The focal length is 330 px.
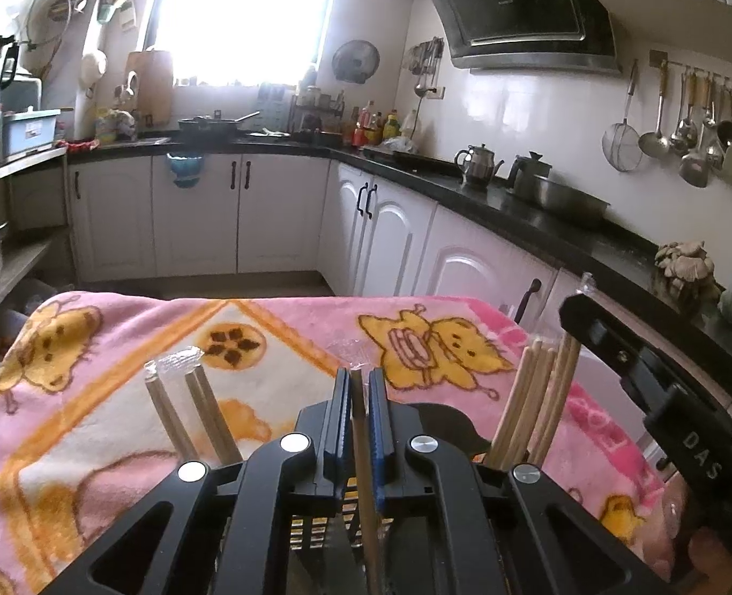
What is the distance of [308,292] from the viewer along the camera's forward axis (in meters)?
1.59

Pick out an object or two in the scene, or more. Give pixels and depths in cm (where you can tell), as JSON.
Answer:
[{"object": "black counter", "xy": [546, 227]}, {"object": "black slotted utensil holder", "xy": [326, 527]}, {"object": "pink cartoon blanket", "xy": [107, 356], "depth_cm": 30.8}]

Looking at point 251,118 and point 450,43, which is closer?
point 450,43

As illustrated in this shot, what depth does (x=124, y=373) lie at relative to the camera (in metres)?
0.29

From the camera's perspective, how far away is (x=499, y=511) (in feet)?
0.21

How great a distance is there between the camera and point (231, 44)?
4.701 feet

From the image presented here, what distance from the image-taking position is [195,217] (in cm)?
132.7

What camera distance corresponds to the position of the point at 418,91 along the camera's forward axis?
65.94 inches

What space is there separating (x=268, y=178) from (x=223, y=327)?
115.7 centimetres

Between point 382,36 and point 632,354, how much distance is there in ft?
7.59

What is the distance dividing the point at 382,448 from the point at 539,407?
0.12 metres

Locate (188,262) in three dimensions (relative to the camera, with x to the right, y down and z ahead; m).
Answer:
(-0.852, -0.171, 1.421)

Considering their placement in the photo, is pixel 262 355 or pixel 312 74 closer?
pixel 262 355

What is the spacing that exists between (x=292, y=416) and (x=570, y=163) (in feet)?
3.87

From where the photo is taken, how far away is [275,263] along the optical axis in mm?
1620

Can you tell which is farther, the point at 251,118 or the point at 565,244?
the point at 251,118

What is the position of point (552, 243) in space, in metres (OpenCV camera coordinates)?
(0.325, -0.095, 0.505)

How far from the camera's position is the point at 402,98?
72.16 inches
